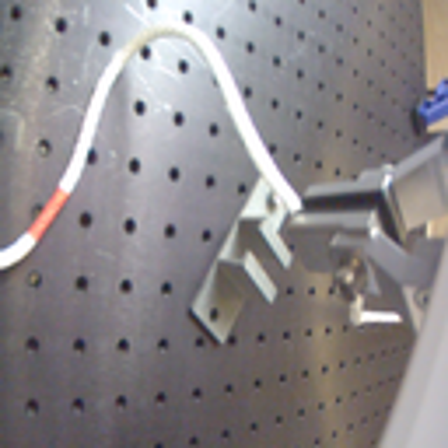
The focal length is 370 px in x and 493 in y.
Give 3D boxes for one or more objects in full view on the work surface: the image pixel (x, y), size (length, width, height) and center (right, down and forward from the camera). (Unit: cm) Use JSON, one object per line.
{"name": "gray metal bracket", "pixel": [239, 274], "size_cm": [8.0, 3.7, 2.9], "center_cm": [1.9, 1.9, 22.3]}

